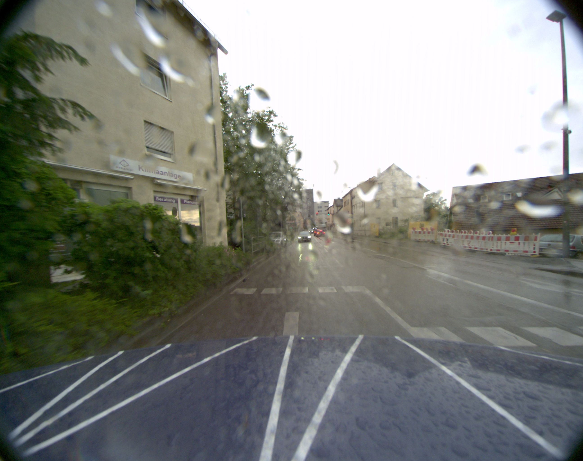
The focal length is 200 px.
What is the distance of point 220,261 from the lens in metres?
6.02

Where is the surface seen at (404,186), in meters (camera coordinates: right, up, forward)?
(18.34, 7.52, 33.45)

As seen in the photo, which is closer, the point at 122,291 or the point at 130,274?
the point at 130,274

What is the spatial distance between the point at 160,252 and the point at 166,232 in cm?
46

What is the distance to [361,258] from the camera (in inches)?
466

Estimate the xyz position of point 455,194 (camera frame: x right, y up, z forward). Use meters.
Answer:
(32.37, 7.59, 40.64)

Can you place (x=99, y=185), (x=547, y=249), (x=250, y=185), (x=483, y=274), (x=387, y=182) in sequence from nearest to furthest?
(x=99, y=185)
(x=547, y=249)
(x=483, y=274)
(x=250, y=185)
(x=387, y=182)

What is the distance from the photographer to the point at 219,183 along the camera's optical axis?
36.4 ft

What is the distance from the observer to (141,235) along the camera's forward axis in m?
3.46

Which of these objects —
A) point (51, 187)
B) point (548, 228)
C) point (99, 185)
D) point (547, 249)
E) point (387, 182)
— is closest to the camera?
point (51, 187)

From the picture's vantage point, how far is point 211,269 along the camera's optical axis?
5.57m

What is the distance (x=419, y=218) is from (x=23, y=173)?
3417 cm

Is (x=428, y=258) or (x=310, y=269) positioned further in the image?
(x=428, y=258)

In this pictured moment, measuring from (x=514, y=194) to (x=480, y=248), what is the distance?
3240cm

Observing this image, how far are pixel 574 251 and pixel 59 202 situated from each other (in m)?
17.5

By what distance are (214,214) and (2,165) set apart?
9.05m

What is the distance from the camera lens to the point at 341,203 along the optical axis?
2544 inches

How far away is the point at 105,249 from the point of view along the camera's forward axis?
11.0 feet

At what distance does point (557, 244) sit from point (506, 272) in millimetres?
2187

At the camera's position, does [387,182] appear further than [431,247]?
Yes

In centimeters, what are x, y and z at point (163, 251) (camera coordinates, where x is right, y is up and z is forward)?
(-241, -36, 381)

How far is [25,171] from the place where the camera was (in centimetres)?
188

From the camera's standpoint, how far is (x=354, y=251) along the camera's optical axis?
15538 mm
